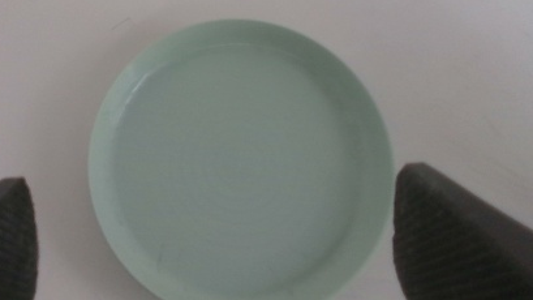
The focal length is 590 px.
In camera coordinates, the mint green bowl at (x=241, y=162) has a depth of 38.1 centimetres.
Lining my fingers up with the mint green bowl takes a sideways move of 2.3 centimetres right.
